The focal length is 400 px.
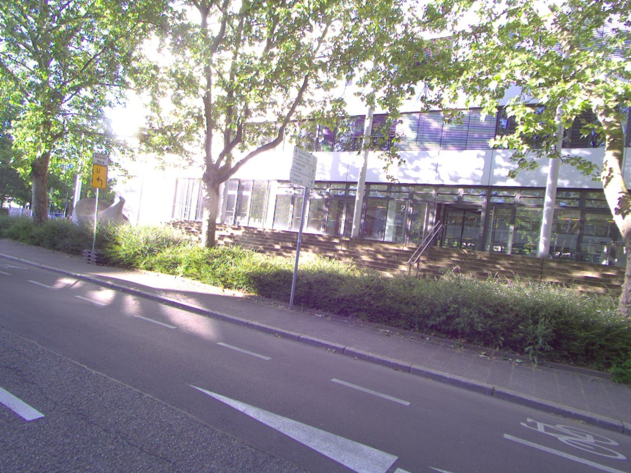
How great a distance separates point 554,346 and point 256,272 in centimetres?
651

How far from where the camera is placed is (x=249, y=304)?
365 inches

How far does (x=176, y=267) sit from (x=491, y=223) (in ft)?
49.5

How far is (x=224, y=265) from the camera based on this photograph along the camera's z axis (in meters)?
11.1

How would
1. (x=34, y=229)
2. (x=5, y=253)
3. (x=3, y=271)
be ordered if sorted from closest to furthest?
(x=3, y=271) < (x=5, y=253) < (x=34, y=229)

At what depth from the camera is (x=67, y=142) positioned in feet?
68.6

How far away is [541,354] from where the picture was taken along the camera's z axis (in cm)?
702

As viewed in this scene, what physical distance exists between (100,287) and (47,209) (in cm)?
1003

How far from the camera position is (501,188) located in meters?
19.6

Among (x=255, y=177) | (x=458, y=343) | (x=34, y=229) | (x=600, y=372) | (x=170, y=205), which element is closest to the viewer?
(x=600, y=372)

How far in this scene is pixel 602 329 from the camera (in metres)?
6.68

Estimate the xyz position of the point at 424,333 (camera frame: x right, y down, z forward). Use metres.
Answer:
(2.16, 1.86, 8.02)

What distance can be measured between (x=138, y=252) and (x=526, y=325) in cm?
1051

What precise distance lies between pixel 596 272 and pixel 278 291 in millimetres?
11042

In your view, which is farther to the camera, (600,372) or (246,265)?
(246,265)

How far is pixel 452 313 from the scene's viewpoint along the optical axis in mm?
7728

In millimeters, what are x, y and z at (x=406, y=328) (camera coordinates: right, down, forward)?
(1852, 1821, 8222)

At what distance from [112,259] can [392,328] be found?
9.30 m

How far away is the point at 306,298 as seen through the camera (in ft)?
30.8

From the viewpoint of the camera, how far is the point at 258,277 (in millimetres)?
10067

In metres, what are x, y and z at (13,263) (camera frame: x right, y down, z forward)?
(-9.30, 0.79, 11.71)

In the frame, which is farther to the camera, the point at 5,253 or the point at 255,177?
the point at 255,177

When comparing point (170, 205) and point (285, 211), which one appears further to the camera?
point (170, 205)
